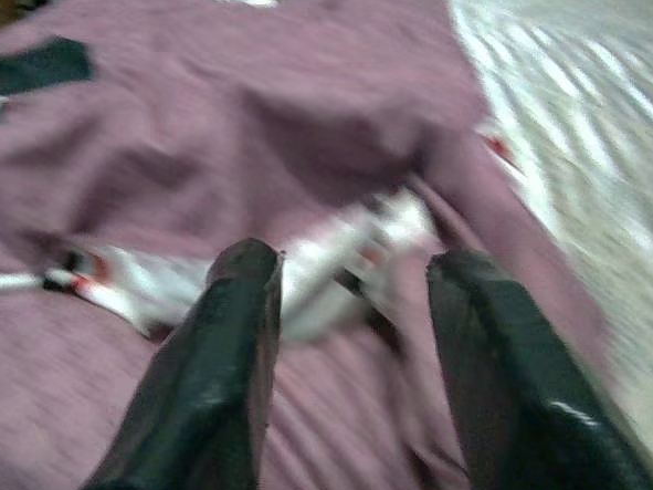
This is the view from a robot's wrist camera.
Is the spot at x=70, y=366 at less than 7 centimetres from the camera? no
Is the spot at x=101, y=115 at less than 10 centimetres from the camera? no
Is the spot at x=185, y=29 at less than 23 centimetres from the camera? no
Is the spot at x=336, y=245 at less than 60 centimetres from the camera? yes
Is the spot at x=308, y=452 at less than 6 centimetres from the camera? no
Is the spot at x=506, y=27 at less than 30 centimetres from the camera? no
